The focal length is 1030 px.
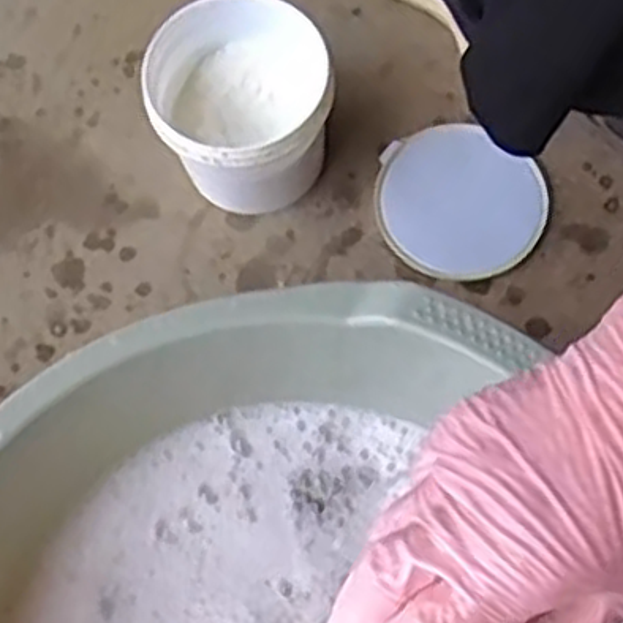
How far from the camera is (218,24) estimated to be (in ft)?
2.338

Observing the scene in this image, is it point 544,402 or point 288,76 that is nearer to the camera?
point 544,402

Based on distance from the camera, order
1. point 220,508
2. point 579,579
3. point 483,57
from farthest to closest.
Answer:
point 220,508
point 483,57
point 579,579

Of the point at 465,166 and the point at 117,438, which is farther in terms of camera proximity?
the point at 465,166

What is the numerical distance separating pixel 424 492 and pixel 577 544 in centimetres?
5.7

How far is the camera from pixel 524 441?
0.339 metres

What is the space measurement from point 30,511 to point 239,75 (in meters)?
0.335

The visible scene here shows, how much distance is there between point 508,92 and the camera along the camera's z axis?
585 millimetres

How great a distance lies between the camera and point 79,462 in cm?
64.8

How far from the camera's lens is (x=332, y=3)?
851 mm

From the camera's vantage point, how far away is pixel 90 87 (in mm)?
841

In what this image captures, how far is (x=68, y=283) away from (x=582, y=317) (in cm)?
38.1

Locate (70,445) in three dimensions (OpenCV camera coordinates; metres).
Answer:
(-0.148, 0.081, 0.646)

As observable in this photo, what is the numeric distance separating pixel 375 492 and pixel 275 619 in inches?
3.72

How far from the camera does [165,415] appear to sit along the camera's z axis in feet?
2.159

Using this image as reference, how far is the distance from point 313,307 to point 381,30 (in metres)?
0.366

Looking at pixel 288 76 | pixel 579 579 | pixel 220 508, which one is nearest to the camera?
pixel 579 579

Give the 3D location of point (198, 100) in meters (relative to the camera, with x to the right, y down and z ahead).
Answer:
(-0.083, -0.156, 0.752)

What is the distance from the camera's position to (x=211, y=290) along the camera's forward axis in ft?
2.503

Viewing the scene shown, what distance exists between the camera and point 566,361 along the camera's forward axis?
13.83 inches

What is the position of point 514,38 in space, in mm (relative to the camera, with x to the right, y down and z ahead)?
(115, -154, 568)

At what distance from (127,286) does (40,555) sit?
0.708ft

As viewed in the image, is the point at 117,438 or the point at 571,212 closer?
the point at 117,438
